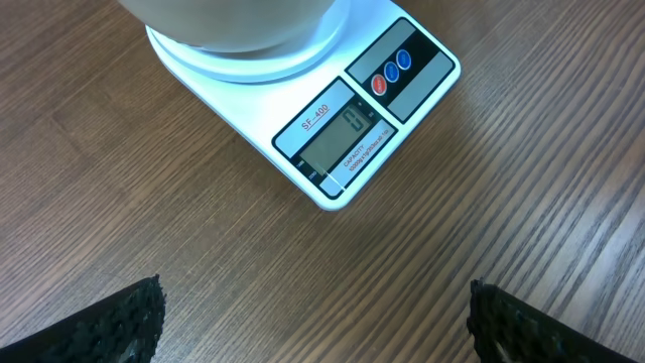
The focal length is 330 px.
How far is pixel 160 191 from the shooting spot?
21.5cm

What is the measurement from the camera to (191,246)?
206 mm

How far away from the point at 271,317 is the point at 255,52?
6.41 inches

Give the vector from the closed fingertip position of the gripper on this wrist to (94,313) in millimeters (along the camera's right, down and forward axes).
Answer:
(-48, -6, -25)

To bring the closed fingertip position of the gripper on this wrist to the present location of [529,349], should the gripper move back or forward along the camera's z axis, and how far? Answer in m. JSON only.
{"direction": "back", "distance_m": 0.024}

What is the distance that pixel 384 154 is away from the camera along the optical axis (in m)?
0.22

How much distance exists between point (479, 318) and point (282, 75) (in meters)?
0.17

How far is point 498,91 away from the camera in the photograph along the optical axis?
25.6 cm

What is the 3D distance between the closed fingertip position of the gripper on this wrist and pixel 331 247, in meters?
0.12

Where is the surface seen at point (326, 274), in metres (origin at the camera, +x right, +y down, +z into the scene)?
(0.002, 0.059, 0.207)

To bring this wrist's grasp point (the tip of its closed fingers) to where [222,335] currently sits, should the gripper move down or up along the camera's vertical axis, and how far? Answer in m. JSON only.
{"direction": "down", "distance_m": 0.057}

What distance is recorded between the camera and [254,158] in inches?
8.88

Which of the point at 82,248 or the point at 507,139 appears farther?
the point at 507,139

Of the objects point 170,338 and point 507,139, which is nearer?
point 170,338

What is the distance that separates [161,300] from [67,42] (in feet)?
0.81

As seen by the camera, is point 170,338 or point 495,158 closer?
point 170,338

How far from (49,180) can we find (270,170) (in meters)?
0.14

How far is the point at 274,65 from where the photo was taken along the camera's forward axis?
0.21 m

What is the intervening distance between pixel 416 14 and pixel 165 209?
0.25 m

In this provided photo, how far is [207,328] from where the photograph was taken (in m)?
0.19

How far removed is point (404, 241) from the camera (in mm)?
217

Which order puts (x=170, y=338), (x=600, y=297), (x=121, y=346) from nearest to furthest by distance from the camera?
(x=121, y=346) < (x=170, y=338) < (x=600, y=297)

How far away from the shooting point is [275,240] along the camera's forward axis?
211mm

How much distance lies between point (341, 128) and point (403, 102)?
1.96 inches

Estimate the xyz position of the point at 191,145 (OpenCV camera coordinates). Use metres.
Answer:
(-0.090, -0.025, 0.225)

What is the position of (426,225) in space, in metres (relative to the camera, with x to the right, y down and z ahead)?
(0.070, 0.029, 0.221)

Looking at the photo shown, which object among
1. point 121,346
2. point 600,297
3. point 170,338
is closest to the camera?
point 121,346
